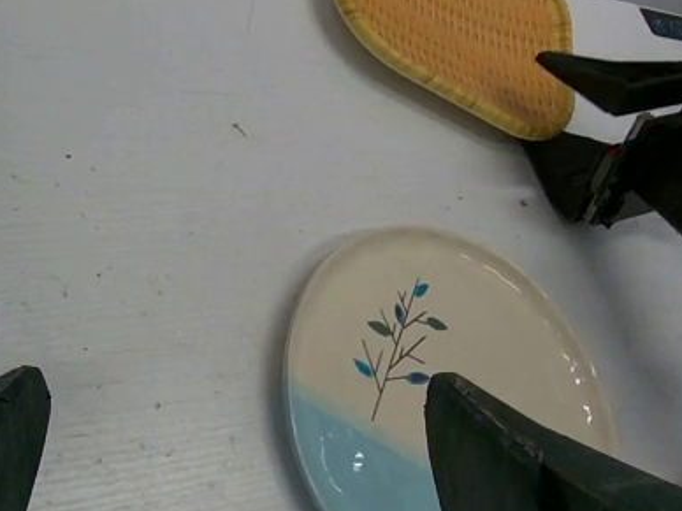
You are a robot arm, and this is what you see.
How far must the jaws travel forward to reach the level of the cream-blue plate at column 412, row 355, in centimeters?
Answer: about 12.6 centimeters
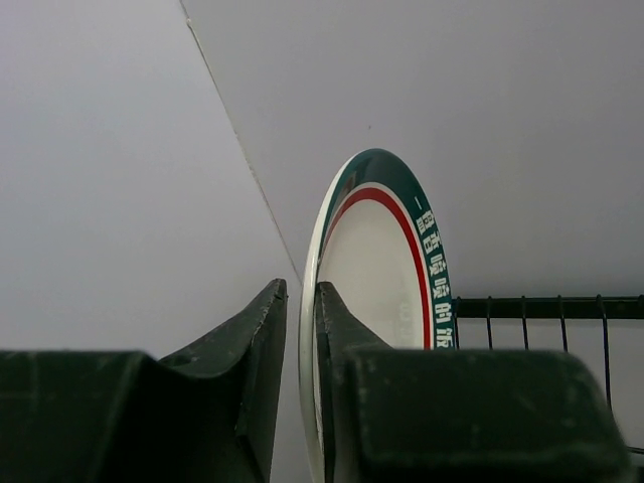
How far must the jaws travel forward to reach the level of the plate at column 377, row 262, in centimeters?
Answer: about 3.9 centimeters
